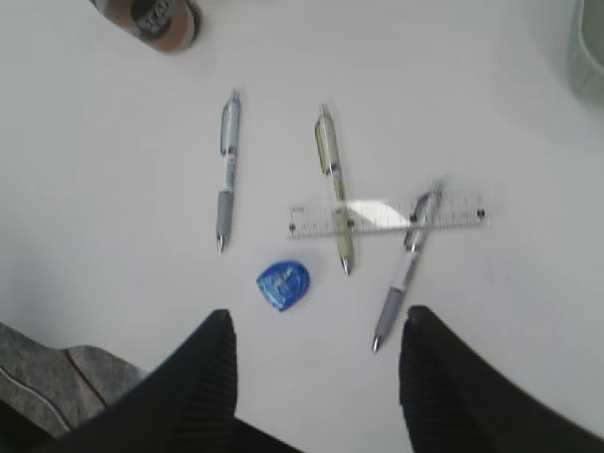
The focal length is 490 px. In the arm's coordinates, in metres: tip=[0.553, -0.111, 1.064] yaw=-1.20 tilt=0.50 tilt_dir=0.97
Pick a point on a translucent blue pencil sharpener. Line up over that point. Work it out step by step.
Translucent blue pencil sharpener: at (283, 283)
Spot straight below the gripper: (410, 244)
Error right in the picture: about -0.103 m
Error up in the picture: about -0.033 m
Picture right, in the arm's axes = (cos(yaw), sin(yaw)) = (cos(-1.20), sin(-1.20)) = (0.362, -0.932)
Picture up, in the arm's axes = (-sin(yaw), cos(yaw)) = (0.932, 0.362)
Move = error right * picture right + error up * picture up = -0.103 * (0.362, -0.932) + (-0.033) * (0.932, 0.362) = (-0.068, 0.084) m
New position = tip + move = (0.553, -0.111) + (-0.068, 0.084) = (0.485, -0.027) m
Length of the move = sqrt((-0.068)^2 + 0.084^2) = 0.108 m
Lined up before moving (within 0.02 m)? 0.108 >= 0.02, so no
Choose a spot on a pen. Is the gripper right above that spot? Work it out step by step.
Pen: at (325, 133)
Spot straight below the gripper: (410, 244)
Error right in the picture: about -0.071 m
Error up in the picture: about 0.092 m
Picture right, in the arm's axes = (cos(yaw), sin(yaw)) = (cos(-1.20), sin(-1.20)) = (0.362, -0.932)
Picture up, in the arm's axes = (-sin(yaw), cos(yaw)) = (0.932, 0.362)
Move = error right * picture right + error up * picture up = -0.071 * (0.362, -0.932) + 0.092 * (0.932, 0.362) = (0.060, 0.099) m
New position = tip + move = (0.553, -0.111) + (0.060, 0.099) = (0.613, -0.012) m
Length of the move = sqrt(0.060^2 + 0.099^2) = 0.116 m
Lined up (within 0.02 m)? 0.116 >= 0.02, so no
